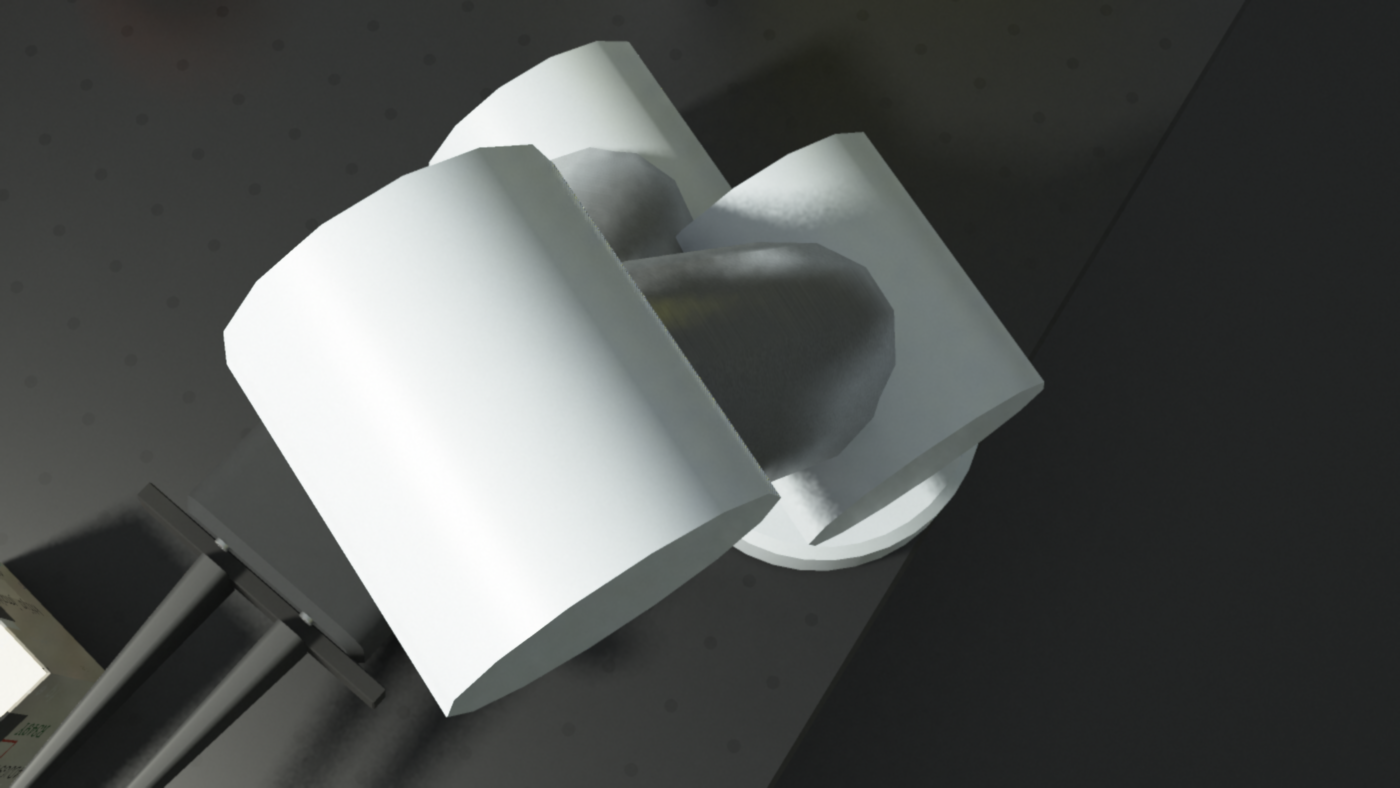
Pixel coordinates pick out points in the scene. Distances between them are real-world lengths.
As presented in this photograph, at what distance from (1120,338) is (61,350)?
94.5 centimetres

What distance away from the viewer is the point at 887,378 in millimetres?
507

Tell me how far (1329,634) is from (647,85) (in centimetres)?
96.1

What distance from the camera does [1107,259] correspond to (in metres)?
1.438

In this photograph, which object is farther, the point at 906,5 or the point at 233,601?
the point at 906,5

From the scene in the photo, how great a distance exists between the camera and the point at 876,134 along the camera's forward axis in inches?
27.03

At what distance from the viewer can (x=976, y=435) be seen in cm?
55.5

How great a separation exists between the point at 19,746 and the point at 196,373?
0.480 ft

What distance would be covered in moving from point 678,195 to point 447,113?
0.505ft

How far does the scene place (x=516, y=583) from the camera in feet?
1.167

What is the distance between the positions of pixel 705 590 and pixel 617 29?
0.716 feet

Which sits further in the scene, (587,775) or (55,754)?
(587,775)

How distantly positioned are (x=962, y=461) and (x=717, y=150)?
0.509 ft

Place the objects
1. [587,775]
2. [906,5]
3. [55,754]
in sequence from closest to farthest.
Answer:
[55,754], [587,775], [906,5]

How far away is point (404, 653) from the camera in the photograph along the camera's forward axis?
641 mm

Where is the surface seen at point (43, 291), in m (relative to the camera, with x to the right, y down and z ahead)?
(-0.243, -0.038, 0.671)

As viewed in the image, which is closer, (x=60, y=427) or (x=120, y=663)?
(x=120, y=663)

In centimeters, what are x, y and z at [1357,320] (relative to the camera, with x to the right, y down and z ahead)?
(51.8, -5.8, 142.8)

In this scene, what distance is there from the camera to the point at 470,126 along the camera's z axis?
0.582m

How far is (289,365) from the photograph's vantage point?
1.232ft

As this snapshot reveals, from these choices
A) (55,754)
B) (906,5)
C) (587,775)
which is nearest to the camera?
(55,754)

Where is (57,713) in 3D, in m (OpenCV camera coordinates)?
(-0.213, 0.106, 0.601)

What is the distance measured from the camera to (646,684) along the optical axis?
639 mm
